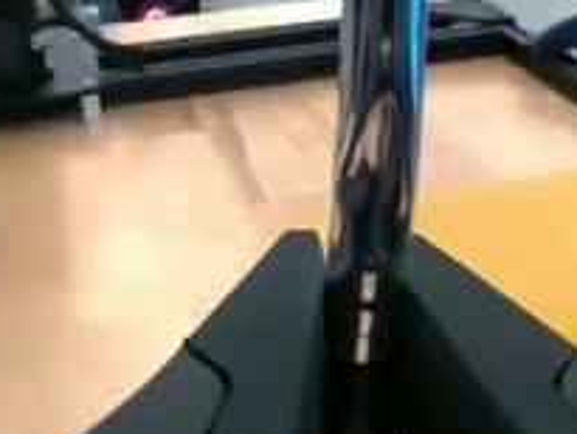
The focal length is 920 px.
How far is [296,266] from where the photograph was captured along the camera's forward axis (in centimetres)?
9.5

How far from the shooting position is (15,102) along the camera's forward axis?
1.948ft

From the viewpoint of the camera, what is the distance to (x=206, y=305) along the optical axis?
41.8 centimetres

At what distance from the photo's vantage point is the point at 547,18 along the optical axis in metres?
3.348

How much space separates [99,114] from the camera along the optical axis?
61.0cm

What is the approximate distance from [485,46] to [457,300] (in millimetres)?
628

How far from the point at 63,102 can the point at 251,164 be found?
5.89 inches

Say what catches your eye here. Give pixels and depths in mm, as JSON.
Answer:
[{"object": "dark brush", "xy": [370, 40], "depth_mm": 82}]

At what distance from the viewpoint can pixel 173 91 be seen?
0.634 m

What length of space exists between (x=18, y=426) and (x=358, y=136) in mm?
302

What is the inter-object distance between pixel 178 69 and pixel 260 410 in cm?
59.1

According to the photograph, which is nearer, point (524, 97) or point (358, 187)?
point (358, 187)

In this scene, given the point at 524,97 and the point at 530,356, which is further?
the point at 524,97

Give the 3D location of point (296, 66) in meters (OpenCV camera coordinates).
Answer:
(0.006, -0.110, 0.656)

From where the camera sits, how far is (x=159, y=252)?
0.461m

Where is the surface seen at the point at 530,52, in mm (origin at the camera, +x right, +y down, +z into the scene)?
(173, -118, 646)

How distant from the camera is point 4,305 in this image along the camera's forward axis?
423mm
